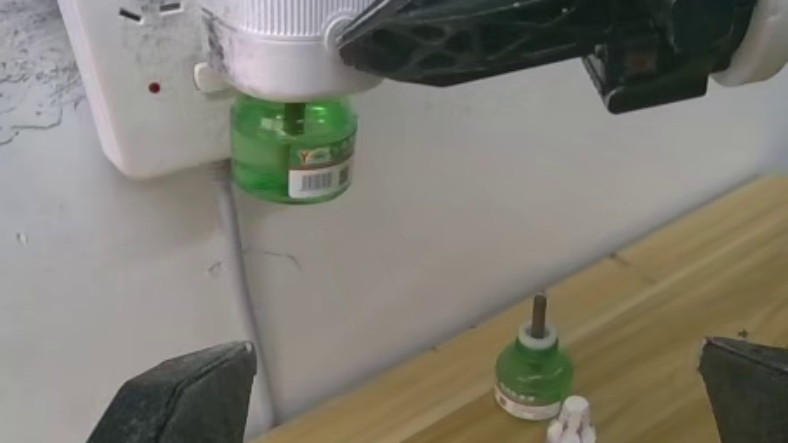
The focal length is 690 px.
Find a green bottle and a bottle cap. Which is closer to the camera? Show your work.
Green bottle: at (290, 148), depth ~ 23.7 cm
Bottle cap: at (571, 435), depth ~ 36.9 cm
Comparison: 23.7 < 36.9
Closer to the camera: green bottle
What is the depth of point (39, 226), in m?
0.287
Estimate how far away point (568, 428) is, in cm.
36.9
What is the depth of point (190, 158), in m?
0.282
